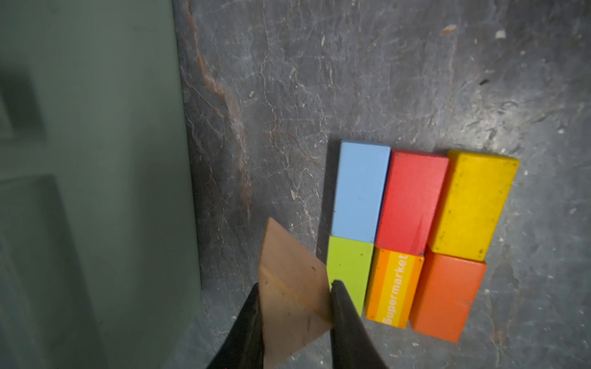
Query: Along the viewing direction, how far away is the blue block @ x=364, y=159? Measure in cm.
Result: 12.5 cm
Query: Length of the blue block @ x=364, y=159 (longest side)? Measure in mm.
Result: 60 mm
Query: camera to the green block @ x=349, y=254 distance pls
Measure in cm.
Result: 14.4 cm
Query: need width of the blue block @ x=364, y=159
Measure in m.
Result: 0.029 m
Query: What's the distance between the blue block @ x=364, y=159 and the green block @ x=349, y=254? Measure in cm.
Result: 6.3 cm
